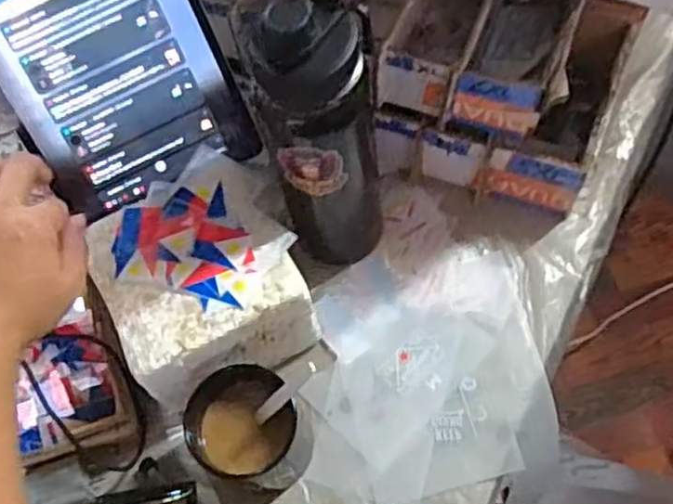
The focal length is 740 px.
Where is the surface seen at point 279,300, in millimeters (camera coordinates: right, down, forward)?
(-42, 36, 530)

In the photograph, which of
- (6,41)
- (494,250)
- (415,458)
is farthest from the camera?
(494,250)

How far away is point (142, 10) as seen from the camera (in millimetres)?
540

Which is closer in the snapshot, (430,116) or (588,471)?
(430,116)

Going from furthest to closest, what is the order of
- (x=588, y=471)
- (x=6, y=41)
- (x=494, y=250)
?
(x=588, y=471), (x=494, y=250), (x=6, y=41)

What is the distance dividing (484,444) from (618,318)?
0.944 meters

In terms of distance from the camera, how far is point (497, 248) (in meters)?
0.653

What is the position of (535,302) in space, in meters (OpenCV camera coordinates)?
(0.167, 0.044, 0.629)

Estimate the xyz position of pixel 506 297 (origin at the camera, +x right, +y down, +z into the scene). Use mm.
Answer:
(142, 40, 629)

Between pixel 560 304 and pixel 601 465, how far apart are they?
0.838ft

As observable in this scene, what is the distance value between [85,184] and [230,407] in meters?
0.205

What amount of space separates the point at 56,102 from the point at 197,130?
10.5 cm

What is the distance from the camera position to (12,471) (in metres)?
0.360

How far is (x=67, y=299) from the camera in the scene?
18.83 inches

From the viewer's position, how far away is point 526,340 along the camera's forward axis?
61.4 cm

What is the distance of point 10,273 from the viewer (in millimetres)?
443

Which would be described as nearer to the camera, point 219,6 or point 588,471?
point 219,6

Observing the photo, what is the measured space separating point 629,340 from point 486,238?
0.891m

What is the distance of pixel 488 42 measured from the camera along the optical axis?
24.80 inches

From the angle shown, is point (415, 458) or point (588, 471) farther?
point (588, 471)

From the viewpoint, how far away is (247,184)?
566 millimetres

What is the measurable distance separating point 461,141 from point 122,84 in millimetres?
273

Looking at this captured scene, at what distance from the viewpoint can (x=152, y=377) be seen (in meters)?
0.521
